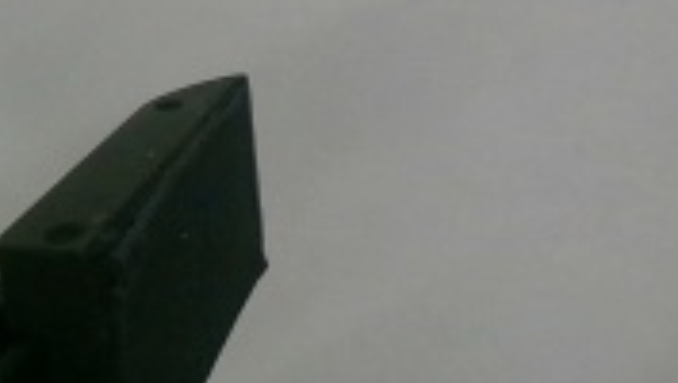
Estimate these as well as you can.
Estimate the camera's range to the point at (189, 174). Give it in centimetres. 8.5 cm
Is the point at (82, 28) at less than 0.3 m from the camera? yes
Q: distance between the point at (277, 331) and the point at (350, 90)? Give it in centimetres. 6.4 cm
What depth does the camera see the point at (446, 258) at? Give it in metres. 0.207 m
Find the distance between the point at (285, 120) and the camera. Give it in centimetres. 21.3 cm
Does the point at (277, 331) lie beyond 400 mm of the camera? no
